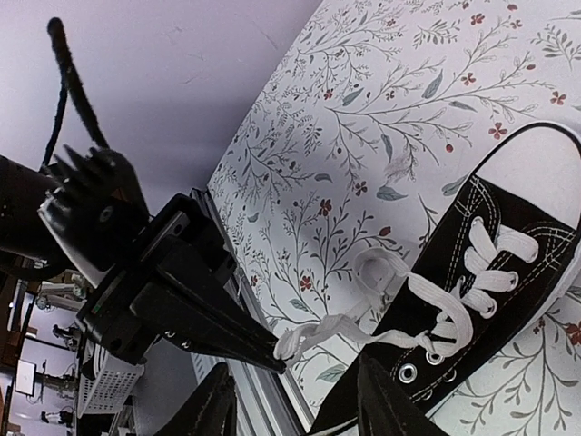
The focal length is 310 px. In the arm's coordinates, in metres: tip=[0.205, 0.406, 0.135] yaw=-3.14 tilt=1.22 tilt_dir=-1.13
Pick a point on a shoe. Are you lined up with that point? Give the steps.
Shoe: pixel (499, 258)
Going straight down, the gripper lands at: (404, 372)
Offset right in the picture ≈ 0.058 m
Offset up in the picture ≈ 0.041 m
Picture right, in the arm's axes = (cos(yaw), sin(yaw)) = (cos(-3.14), sin(-3.14)) = (-1.000, -0.002)
Picture up, in the arm's axes = (-sin(yaw), cos(yaw)) = (0.002, -1.000)
Move = offset right · picture right + offset up · picture up = 0.058 · (-1.000, -0.002) + 0.041 · (0.002, -1.000) = (-0.058, -0.041) m
Target = tip + move = (0.205, 0.406) + (-0.058, -0.041) = (0.147, 0.365) m
Distance to move = √((-0.058)² + (-0.041)²) = 0.071 m
Lined up (within 0.02 m)? 0.071 ≥ 0.02, so no
